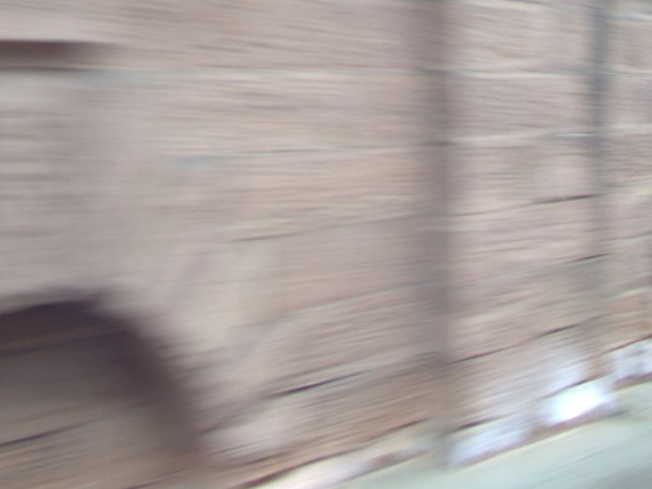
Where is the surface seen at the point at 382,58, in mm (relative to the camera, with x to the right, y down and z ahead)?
(232, -732, 3560)

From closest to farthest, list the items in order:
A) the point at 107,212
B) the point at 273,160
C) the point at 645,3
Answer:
the point at 107,212 < the point at 273,160 < the point at 645,3

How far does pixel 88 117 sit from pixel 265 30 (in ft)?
2.62

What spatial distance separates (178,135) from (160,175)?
0.16 metres

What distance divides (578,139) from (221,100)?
194 centimetres

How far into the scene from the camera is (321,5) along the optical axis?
330 cm

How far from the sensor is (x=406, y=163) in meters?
3.73

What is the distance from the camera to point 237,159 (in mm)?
3121

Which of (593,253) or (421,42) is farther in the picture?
(593,253)

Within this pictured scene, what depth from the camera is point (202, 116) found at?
300 cm

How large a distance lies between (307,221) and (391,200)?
1.56 feet

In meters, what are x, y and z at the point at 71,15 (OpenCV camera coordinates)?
(-0.76, -0.66, 2.56)

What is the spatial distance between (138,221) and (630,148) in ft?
10.3

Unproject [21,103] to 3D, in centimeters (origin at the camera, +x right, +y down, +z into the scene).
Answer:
(-89, -39, 252)

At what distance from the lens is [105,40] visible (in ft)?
8.89

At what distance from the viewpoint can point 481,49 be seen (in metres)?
3.66

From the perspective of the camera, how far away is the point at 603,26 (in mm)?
4277

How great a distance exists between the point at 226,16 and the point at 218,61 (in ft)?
0.52

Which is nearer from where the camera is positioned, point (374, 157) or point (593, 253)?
point (374, 157)

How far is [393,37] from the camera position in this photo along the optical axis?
360cm

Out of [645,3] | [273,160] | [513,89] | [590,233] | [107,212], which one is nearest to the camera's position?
[107,212]

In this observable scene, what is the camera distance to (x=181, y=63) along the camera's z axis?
2.92 meters

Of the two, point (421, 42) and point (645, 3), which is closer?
point (421, 42)
